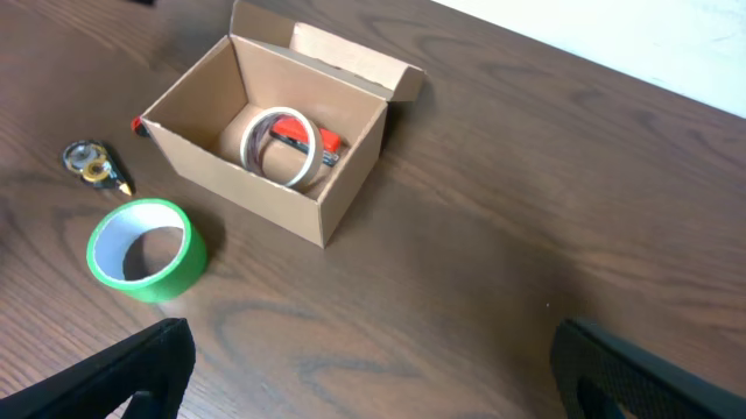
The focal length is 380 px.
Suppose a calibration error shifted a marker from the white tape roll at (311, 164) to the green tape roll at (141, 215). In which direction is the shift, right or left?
left
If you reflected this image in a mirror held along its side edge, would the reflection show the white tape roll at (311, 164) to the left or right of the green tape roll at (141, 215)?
left
